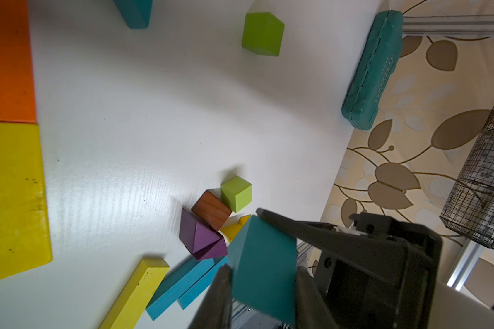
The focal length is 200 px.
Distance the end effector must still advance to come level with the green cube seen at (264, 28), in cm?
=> 16.5
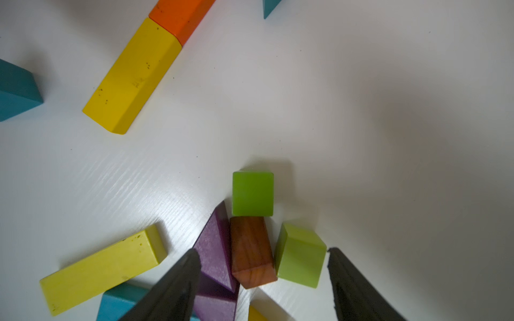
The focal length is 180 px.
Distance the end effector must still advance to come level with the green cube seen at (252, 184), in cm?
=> 4.7
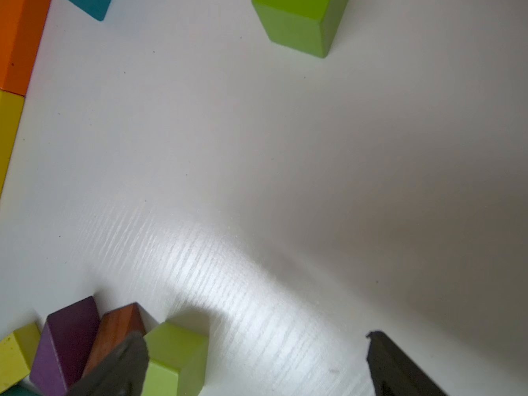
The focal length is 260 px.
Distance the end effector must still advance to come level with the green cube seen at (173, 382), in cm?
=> 1.0
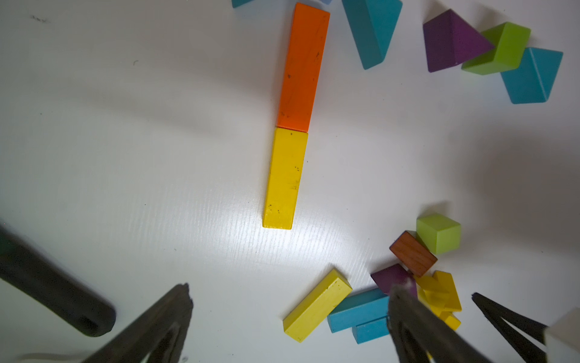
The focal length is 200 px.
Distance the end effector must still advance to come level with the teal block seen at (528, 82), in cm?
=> 15.7
